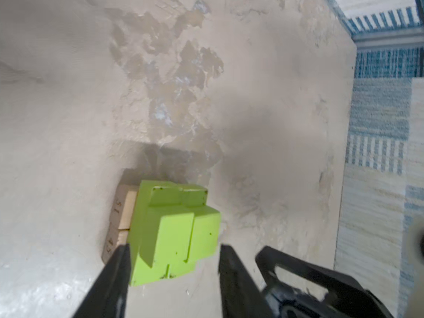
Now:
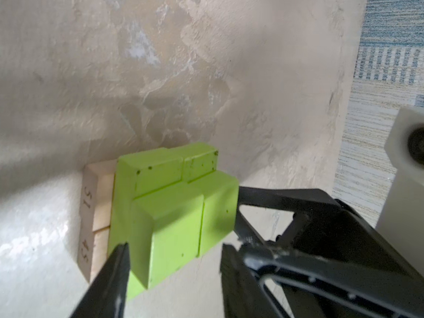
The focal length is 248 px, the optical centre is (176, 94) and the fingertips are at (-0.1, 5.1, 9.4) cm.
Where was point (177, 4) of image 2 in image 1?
[187, 89]
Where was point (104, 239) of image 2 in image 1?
[124, 237]
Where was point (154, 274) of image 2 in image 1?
[157, 258]
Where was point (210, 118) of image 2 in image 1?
[205, 170]
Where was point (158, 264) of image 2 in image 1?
[161, 249]
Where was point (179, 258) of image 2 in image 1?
[174, 255]
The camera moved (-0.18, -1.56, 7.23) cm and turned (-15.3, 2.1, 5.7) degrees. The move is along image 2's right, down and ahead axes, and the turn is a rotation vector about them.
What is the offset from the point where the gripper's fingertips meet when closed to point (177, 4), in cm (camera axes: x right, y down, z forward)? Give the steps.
In image 1: (187, 89)
Lens distortion: small, but non-square pixels can throw off triangulation
Estimated depth ≈ 14.4 cm
Right of the camera ≈ 0.1 cm
Down from the camera ≈ -4.9 cm
From the fingertips = (right, down, depth) - fingertips = (0.1, -4.9, 14.4) - (-0.1, 5.1, 9.4) = (0.2, -10.0, 5.0) cm
Would the fingertips close on that exact spot? no
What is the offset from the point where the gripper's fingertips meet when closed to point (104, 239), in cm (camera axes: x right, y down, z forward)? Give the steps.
In image 1: (124, 237)
Lens distortion: small
Without the rotation = (124, 237) rotated by (15.3, -2.1, -5.7) degrees = (130, 164)
Parallax in y = 164 - 239 = -75 px
Pixels from centre = 164 - 94 = 70 px
Depth = (focal length × move down - pixels from centre × move ahead) / parallax = (248 × (-1.56) - 70 × 7.23) / (-75) = (-386.88 - 506.1) / (-75) = -892.98 / (-75) = 11.9 cm
Right of the camera ≈ -3.4 cm
Down from the camera ≈ 6.5 cm
From the fingertips = (right, down, depth) - fingertips = (-3.4, 6.5, 11.9) - (-0.1, 5.1, 9.4) = (-3.3, 1.4, 2.5) cm
Would the fingertips close on that exact spot? no
